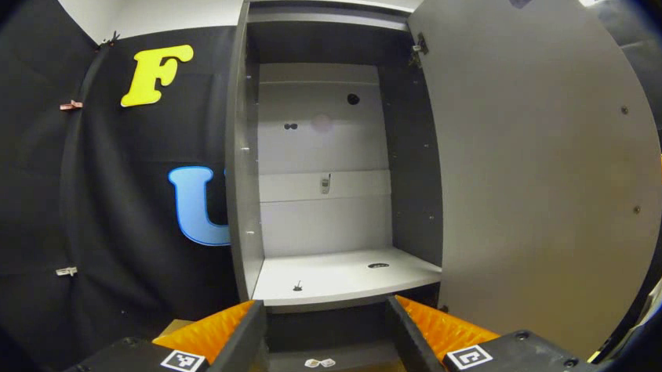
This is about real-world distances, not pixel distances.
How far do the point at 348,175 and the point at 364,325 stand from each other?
46.1 centimetres

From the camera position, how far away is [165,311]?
710 millimetres

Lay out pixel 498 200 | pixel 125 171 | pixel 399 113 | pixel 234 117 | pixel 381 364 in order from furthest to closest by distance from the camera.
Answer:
pixel 125 171
pixel 399 113
pixel 381 364
pixel 234 117
pixel 498 200

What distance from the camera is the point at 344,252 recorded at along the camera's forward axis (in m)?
0.669

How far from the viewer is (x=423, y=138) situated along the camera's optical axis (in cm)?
49.9

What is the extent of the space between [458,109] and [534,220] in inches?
9.11

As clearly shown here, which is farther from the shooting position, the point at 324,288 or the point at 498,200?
the point at 324,288

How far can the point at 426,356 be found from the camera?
0.245 ft

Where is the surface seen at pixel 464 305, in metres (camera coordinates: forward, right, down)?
(0.353, 0.239, 0.239)

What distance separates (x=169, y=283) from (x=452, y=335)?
0.960 meters

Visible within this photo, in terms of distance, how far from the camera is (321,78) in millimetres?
694

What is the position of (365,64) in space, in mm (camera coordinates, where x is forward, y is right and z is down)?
(700, 113, -432)

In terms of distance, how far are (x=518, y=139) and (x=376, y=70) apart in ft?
1.948

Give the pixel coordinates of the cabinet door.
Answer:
(541, 157)

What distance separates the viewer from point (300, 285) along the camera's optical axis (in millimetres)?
432

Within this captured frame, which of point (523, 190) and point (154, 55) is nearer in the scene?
point (523, 190)

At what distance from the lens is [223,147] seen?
0.801 m

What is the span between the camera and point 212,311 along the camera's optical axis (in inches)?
29.62
